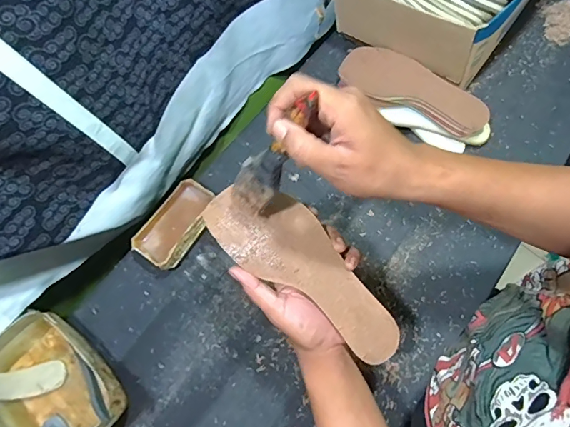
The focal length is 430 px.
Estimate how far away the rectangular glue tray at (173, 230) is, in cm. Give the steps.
Edges: (205, 187), (148, 261)
Physical size ≈ 14.0 cm
Apparent size = √((205 - 148)² + (261 - 187)²) = 93 px
Depth = focal length × physical size / apparent size = 430 × 14.0 / 93 = 64.7 cm
